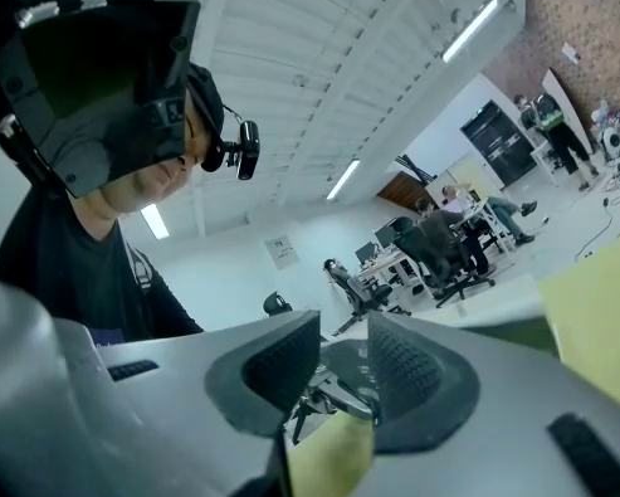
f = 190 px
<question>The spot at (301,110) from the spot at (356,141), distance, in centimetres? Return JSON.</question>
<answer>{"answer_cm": 160.6}</answer>
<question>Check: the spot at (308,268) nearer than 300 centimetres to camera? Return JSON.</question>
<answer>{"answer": false}</answer>
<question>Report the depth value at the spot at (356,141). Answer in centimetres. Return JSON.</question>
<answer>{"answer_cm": 324.8}</answer>
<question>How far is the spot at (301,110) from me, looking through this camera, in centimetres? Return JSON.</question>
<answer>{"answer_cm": 206.3}</answer>
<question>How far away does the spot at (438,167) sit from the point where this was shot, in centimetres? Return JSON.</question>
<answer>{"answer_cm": 562.0}</answer>
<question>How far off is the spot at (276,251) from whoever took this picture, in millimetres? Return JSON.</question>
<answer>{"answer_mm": 3705}</answer>
